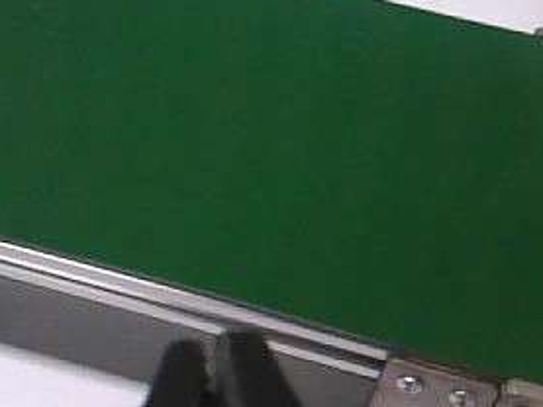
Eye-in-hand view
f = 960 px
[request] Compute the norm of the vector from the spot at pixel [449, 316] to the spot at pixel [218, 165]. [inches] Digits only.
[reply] 3.5
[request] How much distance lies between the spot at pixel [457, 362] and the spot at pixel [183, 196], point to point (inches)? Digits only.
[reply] 3.9
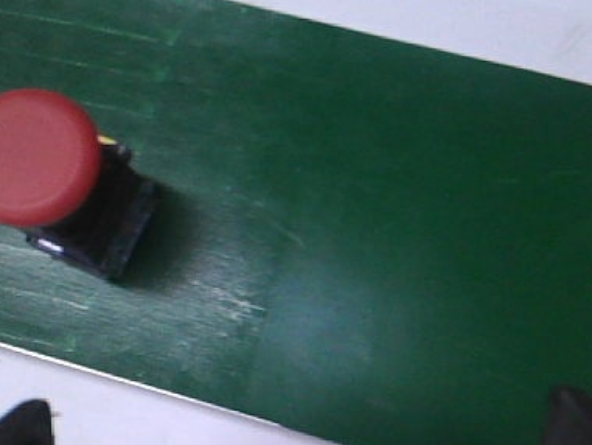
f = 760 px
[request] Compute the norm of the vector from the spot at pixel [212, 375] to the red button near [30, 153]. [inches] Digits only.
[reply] 4.0
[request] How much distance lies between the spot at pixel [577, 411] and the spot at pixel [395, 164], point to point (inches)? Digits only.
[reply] 6.9
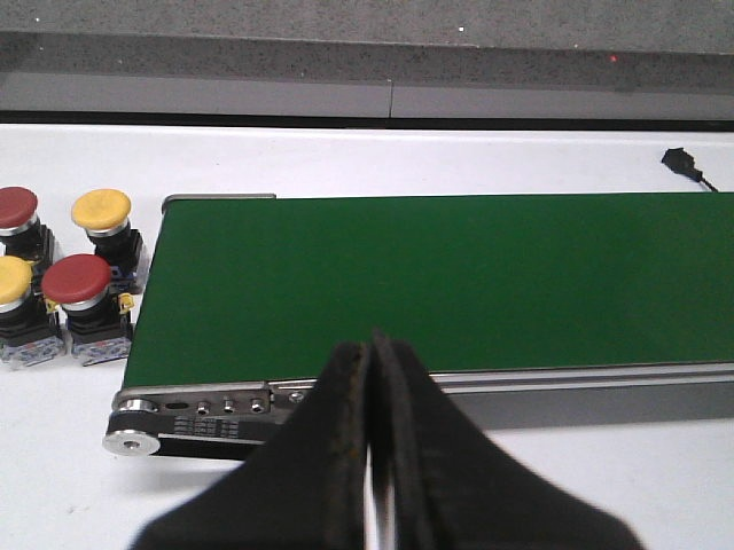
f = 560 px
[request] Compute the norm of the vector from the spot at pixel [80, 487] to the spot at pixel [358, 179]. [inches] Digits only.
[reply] 13.0
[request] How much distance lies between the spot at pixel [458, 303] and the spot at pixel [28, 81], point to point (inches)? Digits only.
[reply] 18.3
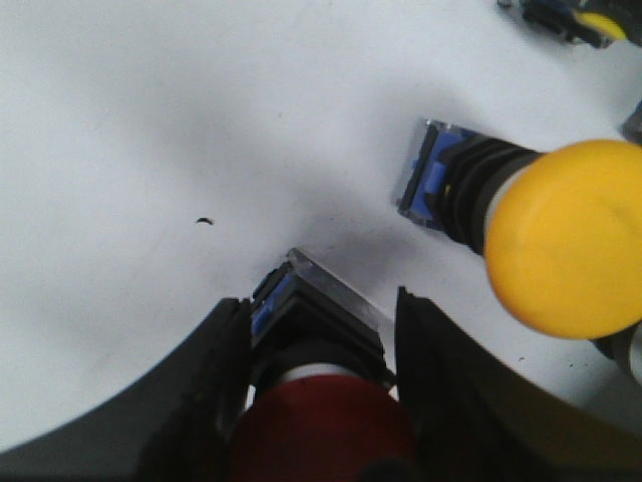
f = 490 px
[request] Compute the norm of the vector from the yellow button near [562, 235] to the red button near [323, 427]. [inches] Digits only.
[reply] 2.1
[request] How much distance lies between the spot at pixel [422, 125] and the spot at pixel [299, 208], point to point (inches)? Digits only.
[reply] 1.9
